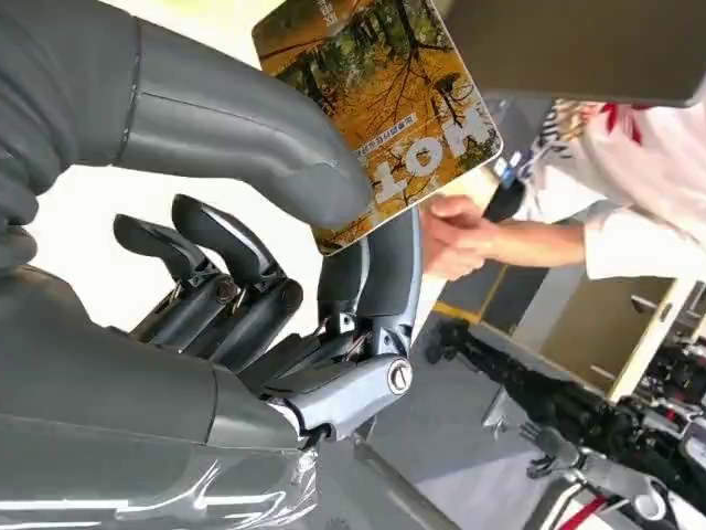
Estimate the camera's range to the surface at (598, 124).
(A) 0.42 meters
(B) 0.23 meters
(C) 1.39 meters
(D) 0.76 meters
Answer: D
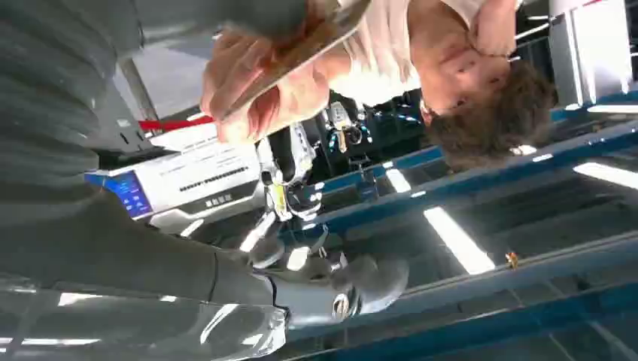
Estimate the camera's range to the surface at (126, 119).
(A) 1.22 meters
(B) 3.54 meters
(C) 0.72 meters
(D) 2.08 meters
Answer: A
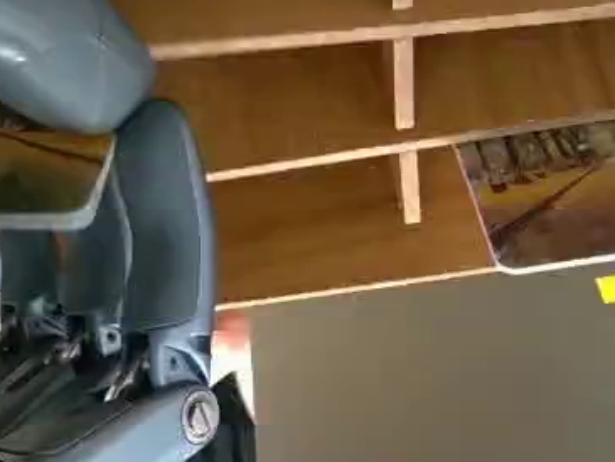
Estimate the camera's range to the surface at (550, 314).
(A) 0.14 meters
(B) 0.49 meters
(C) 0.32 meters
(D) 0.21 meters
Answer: C
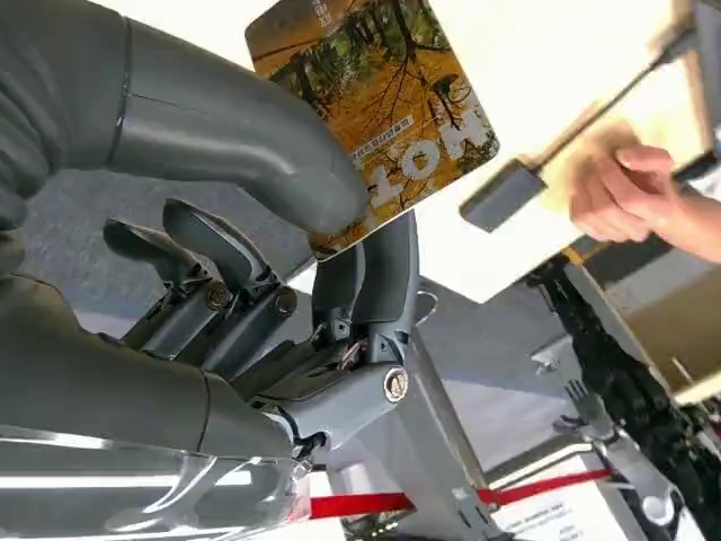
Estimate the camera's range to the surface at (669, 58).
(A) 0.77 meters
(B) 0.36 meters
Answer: B
